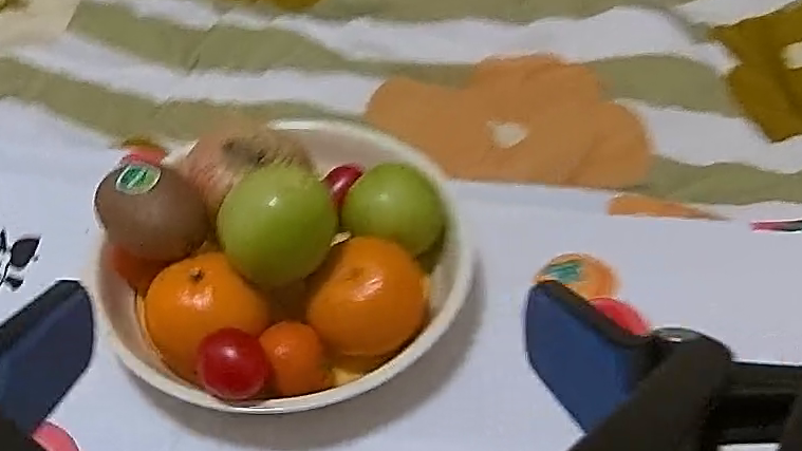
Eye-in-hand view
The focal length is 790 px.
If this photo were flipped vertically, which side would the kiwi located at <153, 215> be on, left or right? left
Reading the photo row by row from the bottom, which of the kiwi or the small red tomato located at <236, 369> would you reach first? the small red tomato
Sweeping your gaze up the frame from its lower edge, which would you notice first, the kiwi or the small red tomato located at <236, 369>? the small red tomato
